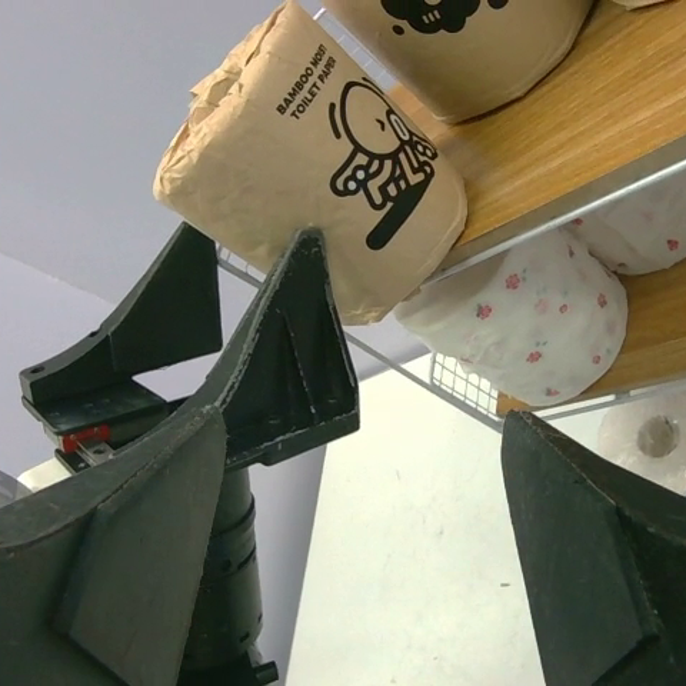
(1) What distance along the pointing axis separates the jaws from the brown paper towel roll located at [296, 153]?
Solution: Projected onto the approach axis, the distance from the fingertips to the brown paper towel roll located at [296, 153] comes to 5.1 inches.
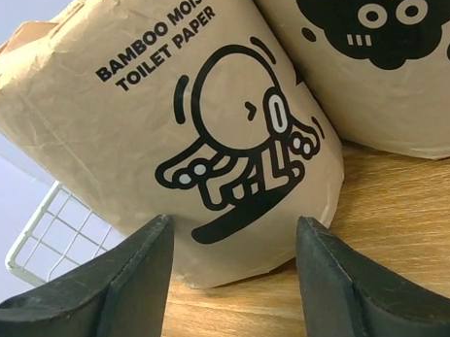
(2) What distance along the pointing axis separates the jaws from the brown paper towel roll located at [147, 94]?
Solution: Projected onto the approach axis, the distance from the fingertips to the brown paper towel roll located at [147, 94] comes to 0.6 inches.
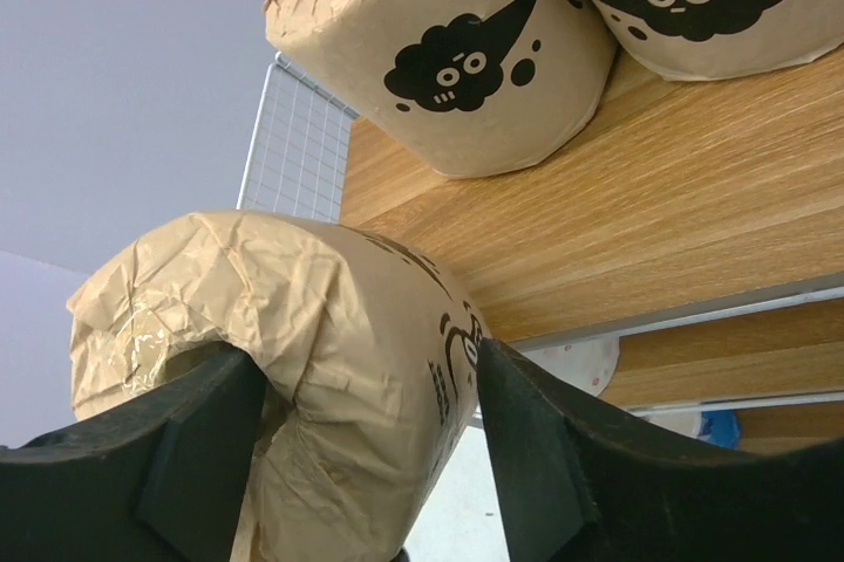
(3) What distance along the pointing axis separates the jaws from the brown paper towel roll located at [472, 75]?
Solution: Projected onto the approach axis, the distance from the fingertips to the brown paper towel roll located at [472, 75] comes to 3.5 inches.
